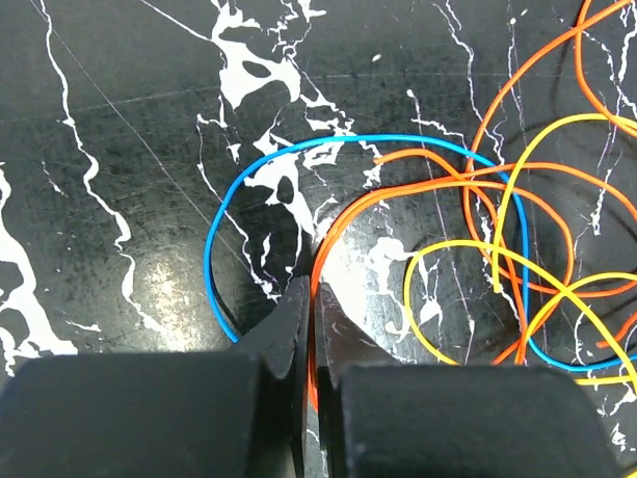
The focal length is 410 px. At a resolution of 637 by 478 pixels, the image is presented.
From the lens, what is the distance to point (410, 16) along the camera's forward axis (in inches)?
5.68

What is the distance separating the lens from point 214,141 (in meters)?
0.141

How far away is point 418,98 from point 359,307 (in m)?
0.082

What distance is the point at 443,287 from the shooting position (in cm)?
16.0

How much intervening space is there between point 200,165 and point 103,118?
0.035 meters

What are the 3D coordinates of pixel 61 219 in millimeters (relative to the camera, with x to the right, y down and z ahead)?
(-88, -7, 138)

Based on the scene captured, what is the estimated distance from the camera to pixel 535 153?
158mm

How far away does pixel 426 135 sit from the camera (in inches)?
5.94

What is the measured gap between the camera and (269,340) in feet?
0.320

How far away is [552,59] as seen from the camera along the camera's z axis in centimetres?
15.3

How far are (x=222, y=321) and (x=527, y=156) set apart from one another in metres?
0.132

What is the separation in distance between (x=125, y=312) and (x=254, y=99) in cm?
8.9

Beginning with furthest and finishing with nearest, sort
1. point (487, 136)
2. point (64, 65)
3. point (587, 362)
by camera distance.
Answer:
1. point (587, 362)
2. point (487, 136)
3. point (64, 65)

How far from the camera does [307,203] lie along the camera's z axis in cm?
14.9

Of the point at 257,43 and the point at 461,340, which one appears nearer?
the point at 257,43

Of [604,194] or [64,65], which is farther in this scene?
[604,194]

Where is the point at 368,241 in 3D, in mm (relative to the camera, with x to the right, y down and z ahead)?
(19, 1, 154)

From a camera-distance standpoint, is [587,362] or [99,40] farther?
[587,362]

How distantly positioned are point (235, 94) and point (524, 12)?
0.366ft

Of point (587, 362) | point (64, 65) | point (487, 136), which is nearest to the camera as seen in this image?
point (64, 65)

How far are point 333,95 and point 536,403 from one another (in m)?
0.129

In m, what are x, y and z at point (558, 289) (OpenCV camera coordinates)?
(0.098, 0.021, 0.163)

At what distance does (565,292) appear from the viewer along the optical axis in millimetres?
163
